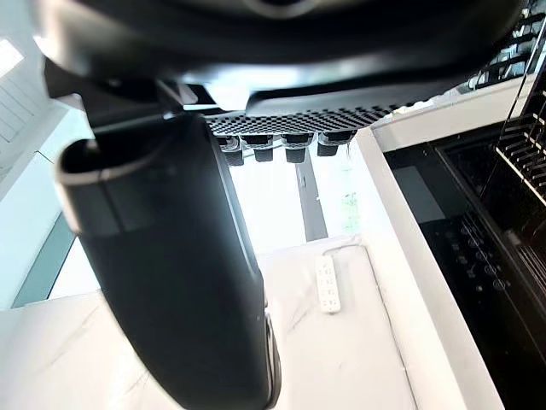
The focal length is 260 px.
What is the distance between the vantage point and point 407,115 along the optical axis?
693 mm

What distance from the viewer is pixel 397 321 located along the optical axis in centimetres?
68.2

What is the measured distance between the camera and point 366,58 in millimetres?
53

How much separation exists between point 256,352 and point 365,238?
1009 mm

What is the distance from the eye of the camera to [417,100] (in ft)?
0.212

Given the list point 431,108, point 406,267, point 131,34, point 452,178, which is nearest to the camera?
point 131,34

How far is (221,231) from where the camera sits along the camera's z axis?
6.0cm

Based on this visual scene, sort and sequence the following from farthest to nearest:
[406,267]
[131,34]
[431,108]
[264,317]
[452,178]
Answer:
[431,108]
[452,178]
[406,267]
[264,317]
[131,34]

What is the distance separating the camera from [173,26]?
0.154 ft

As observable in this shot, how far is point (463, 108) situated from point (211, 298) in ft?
2.651

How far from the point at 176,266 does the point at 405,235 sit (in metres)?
0.468

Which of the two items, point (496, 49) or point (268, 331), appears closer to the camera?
point (496, 49)

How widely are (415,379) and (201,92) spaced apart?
78.0 cm

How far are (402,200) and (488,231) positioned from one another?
0.156m

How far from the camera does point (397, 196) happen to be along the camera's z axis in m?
0.501

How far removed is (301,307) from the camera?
0.982 metres

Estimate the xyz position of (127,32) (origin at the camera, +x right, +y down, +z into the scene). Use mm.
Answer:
(-26, -31, 46)

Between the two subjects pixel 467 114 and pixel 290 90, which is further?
pixel 467 114

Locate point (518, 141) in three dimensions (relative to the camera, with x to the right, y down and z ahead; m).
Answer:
(0.512, -0.141, 0.545)

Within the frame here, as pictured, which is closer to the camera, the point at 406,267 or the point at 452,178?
the point at 406,267

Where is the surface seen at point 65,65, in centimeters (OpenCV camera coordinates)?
(-4.1, -2.7, 4.9)

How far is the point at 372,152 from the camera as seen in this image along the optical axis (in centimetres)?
59.0

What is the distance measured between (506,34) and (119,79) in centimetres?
7.8
